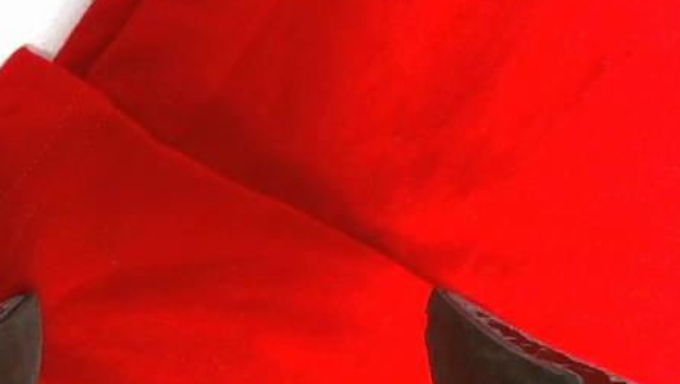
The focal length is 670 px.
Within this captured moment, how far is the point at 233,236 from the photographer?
0.505ft

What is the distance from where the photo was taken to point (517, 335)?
0.120 metres

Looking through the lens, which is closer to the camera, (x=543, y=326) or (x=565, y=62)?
(x=565, y=62)

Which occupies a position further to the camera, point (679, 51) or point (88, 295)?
point (679, 51)

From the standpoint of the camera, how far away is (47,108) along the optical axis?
0.130 meters

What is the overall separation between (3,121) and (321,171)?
7.1 centimetres

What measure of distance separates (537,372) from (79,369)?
10.3cm

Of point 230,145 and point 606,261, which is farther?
point 606,261

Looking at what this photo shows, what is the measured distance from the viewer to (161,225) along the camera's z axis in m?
0.146

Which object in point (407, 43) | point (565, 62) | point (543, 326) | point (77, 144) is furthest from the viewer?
point (543, 326)

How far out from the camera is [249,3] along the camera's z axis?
0.456ft

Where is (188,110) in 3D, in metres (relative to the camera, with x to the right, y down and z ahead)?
(-0.033, -0.017, 0.141)

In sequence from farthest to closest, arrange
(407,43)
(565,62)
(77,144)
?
1. (565,62)
2. (407,43)
3. (77,144)

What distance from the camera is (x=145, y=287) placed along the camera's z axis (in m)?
0.149

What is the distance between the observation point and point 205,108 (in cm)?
14.3

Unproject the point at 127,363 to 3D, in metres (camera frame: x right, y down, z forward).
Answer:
(-0.051, 0.041, 0.154)

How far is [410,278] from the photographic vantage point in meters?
0.177

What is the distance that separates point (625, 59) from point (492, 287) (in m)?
0.067

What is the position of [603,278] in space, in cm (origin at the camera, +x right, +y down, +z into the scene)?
(7.6, 2.6, 20.6)

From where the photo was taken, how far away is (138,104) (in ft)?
0.448

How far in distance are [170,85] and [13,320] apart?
5.7cm

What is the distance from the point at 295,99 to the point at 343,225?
3.5 centimetres
